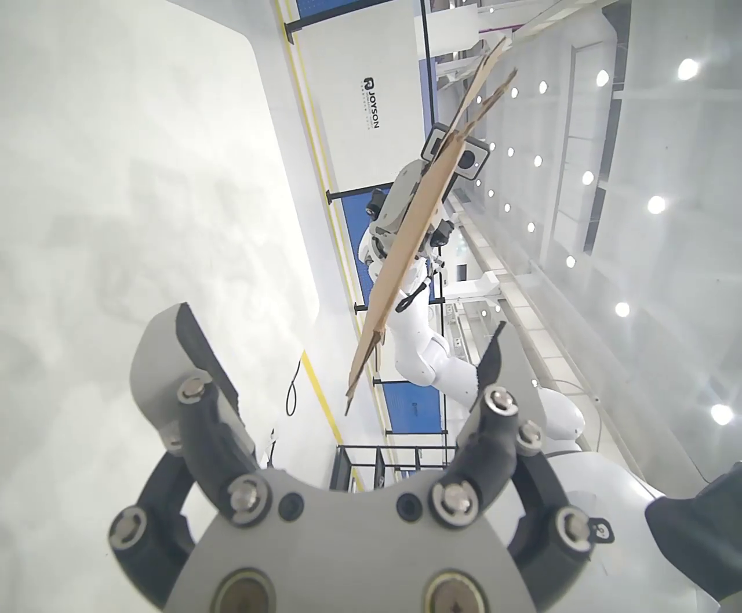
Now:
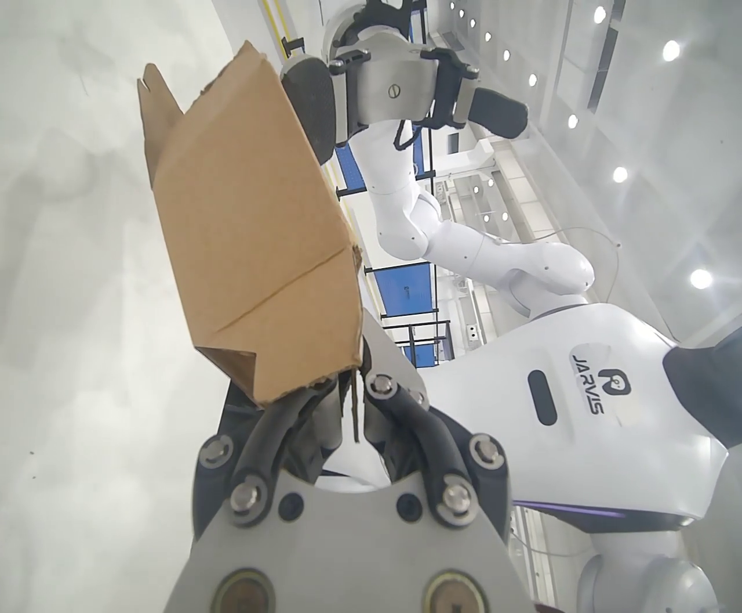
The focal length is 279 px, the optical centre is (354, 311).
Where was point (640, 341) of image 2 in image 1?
[624, 492]
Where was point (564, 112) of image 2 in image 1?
[562, 253]
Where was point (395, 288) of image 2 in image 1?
[402, 403]
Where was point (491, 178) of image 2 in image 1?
[497, 305]
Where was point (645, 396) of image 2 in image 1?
[628, 546]
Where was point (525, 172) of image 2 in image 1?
[530, 301]
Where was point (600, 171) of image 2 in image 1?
[603, 304]
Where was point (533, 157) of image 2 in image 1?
[536, 289]
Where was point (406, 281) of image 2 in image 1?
[415, 397]
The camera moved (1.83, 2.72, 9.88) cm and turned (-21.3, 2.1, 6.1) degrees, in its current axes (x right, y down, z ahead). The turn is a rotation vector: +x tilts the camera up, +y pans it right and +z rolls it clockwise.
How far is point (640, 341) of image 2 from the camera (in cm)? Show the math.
Same point in image 1: (624, 492)
Lens distortion: too large to triangulate
Depth ≈ 33.4 cm
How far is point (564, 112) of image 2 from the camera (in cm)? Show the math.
Same point in image 1: (562, 253)
Lens distortion: too large to triangulate
Depth ≈ 407.3 cm
